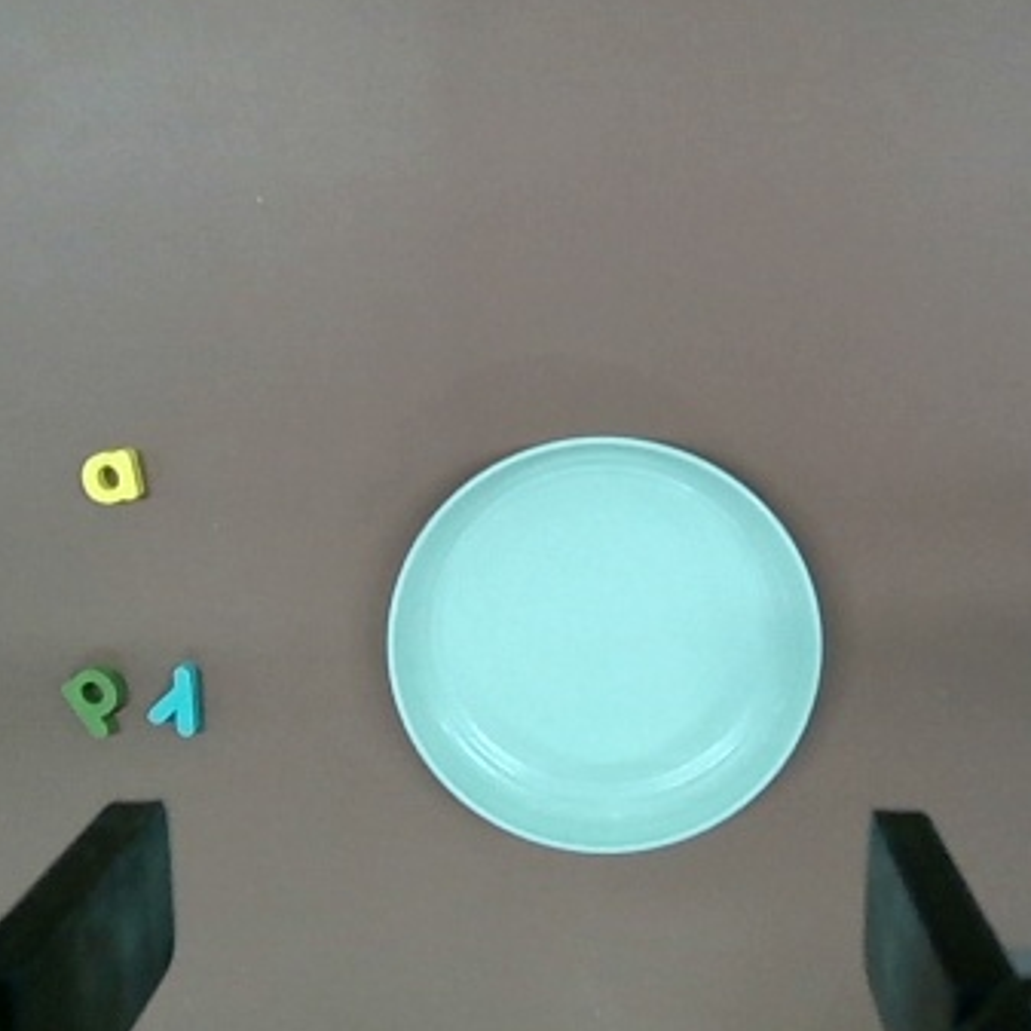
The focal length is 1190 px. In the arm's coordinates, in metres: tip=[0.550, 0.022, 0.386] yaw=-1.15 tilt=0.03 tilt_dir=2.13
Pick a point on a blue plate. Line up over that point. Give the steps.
Blue plate: pixel (604, 616)
Where the gripper would land: (602, 440)
Gap right in the picture ≈ -0.001 m
Gap up in the picture ≈ -0.086 m
Picture right, in the arm's axes = (cos(yaw), sin(yaw)) = (cos(-1.15), sin(-1.15)) = (0.408, -0.913)
Picture up, in the arm's axes = (-sin(yaw), cos(yaw)) = (0.913, 0.408)
Move = gap right * picture right + gap up * picture up = -0.001 * (0.408, -0.913) + (-0.086) * (0.913, 0.408) = (-0.079, -0.034) m
Target = tip + move = (0.550, 0.022) + (-0.079, -0.034) = (0.471, -0.012) m
Distance to move = sqrt((-0.079)^2 + (-0.034)^2) = 0.086 m
Lined up to begin with (within 0.02 m)? 0.086 >= 0.02, so no
